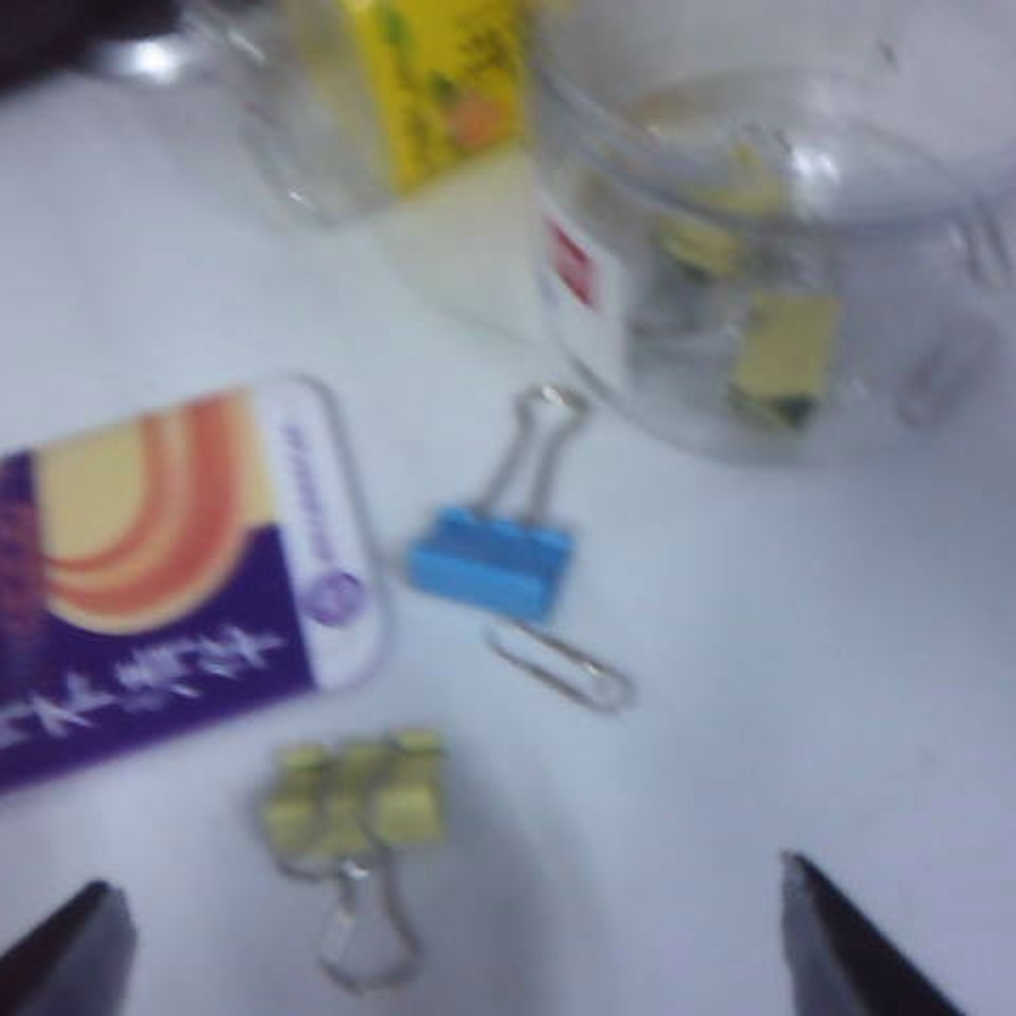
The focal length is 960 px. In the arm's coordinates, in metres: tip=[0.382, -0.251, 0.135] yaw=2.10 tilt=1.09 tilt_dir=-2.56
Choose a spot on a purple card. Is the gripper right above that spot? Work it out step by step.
Purple card: at (102, 604)
Spot straight below the gripper: (512, 977)
Offset right in the picture ≈ -0.074 m
Offset up in the picture ≈ 0.058 m
Picture right, in the arm's axes = (cos(yaw), sin(yaw)) = (cos(2.10), sin(2.10)) = (-0.505, 0.863)
Picture up, in the arm's axes = (-sin(yaw), cos(yaw)) = (-0.863, -0.505)
Move = offset right · picture right + offset up · picture up = -0.074 · (-0.505, 0.863) + 0.058 · (-0.863, -0.505) = (-0.013, -0.093) m
New position = tip + move = (0.382, -0.251) + (-0.013, -0.093) = (0.369, -0.344) m
Distance to move = √((-0.013)² + (-0.093)²) = 0.094 m
Lined up (within 0.02 m)? 0.094 ≥ 0.02, so no
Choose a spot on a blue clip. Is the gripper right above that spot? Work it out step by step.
Blue clip: at (490, 561)
Spot straight below the gripper: (512, 977)
Offset right in the picture ≈ -0.004 m
Offset up in the picture ≈ 0.062 m
Picture right, in the arm's axes = (cos(yaw), sin(yaw)) = (cos(2.10), sin(2.10)) = (-0.505, 0.863)
Picture up, in the arm's axes = (-sin(yaw), cos(yaw)) = (-0.863, -0.505)
Move = offset right · picture right + offset up · picture up = -0.004 · (-0.505, 0.863) + 0.062 · (-0.863, -0.505) = (-0.051, -0.035) m
New position = tip + move = (0.382, -0.251) + (-0.051, -0.035) = (0.331, -0.286) m
Distance to move = √((-0.051)² + (-0.035)²) = 0.062 m
Lined up (within 0.02 m)? 0.062 ≥ 0.02, so no
